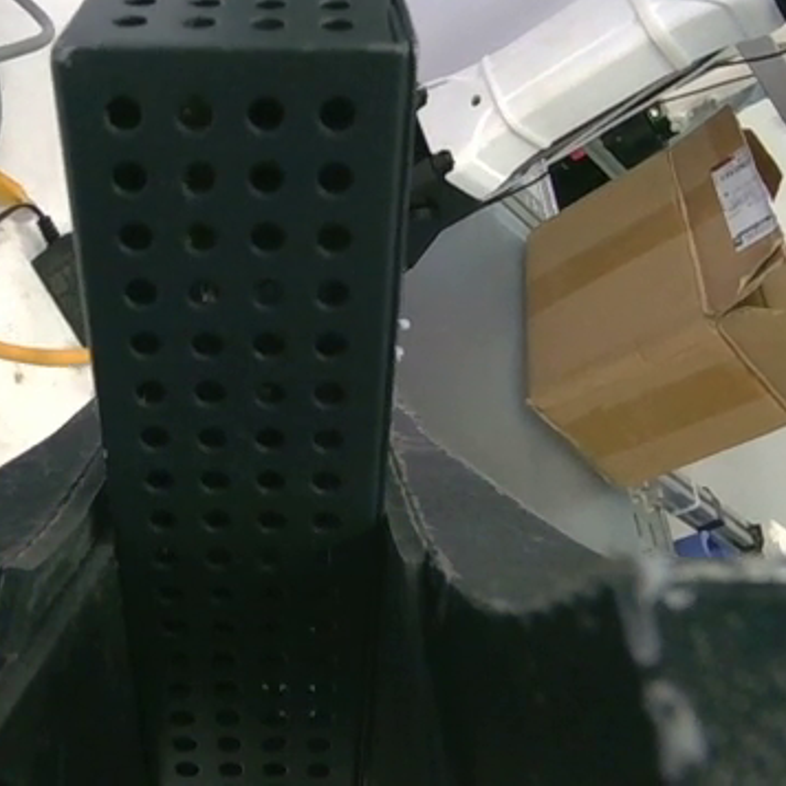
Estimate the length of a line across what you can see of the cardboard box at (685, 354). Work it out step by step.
Real size ≈ 27.7 cm
Edge pixels: (608, 186), (728, 446)
Size in the image = √((728 − 608)² + (446 − 186)²) = 286 px
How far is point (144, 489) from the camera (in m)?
0.091
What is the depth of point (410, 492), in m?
0.092
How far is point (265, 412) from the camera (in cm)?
8.2
